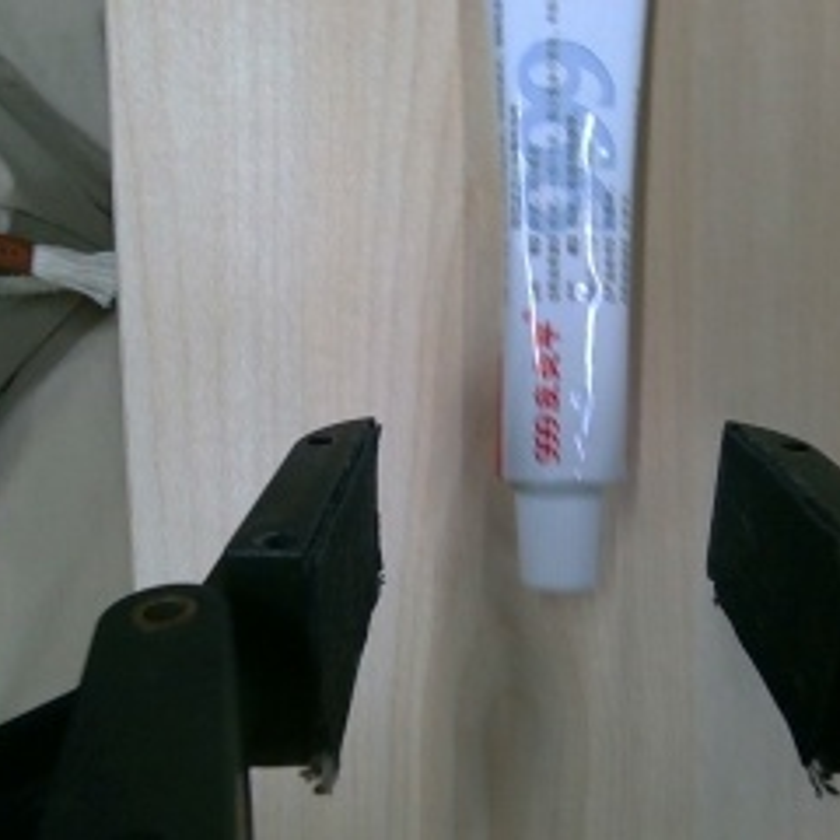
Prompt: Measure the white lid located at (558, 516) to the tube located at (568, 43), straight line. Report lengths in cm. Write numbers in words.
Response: eight centimetres

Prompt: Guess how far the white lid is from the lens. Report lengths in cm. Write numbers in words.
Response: thirteen centimetres

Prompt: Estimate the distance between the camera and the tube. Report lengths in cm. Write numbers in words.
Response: twelve centimetres

